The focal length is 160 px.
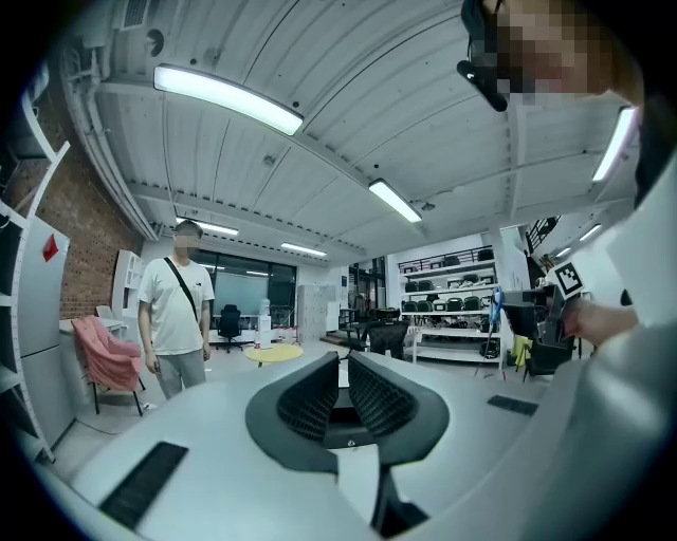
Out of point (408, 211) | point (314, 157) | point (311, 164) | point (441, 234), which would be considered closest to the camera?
point (314, 157)

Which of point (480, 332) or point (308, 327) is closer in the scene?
point (480, 332)

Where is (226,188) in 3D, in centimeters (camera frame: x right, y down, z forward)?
(-182.4, -134.0, 204.6)

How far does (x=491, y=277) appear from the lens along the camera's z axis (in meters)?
2.339

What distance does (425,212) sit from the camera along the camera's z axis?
2.785m

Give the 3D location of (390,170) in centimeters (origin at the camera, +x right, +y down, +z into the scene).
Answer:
(65.0, -136.0, 186.6)

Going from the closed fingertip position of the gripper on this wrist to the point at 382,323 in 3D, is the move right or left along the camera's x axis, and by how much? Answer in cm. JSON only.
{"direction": "right", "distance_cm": 51.8}

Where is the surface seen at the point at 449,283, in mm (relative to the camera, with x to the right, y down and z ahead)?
(2075, 214, 2762)

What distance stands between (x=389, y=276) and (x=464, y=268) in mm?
3177

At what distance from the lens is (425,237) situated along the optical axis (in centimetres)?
352.7

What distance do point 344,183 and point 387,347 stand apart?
2354mm

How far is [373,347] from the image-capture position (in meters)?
1.960

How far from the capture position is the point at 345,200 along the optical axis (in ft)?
8.392

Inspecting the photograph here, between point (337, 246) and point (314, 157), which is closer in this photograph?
point (314, 157)

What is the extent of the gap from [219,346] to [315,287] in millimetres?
3337

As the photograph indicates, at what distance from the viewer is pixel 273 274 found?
498.2 cm

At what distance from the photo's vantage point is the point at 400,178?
6.502 feet

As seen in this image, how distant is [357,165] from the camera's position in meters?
1.812

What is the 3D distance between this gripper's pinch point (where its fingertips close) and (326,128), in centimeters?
195.4

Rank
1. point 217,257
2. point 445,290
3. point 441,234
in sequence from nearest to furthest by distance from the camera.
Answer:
point 445,290, point 441,234, point 217,257

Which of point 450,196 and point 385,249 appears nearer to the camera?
point 450,196

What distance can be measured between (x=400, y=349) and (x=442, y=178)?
2448 mm

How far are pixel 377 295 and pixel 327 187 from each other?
4557mm

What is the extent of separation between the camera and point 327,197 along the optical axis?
2.469 metres

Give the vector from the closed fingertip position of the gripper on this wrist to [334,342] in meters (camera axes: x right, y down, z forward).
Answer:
(-0.221, 2.061, 4.459)

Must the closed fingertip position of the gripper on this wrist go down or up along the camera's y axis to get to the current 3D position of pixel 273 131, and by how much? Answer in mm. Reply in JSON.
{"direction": "up", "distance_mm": 1312}

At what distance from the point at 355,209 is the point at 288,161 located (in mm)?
1479
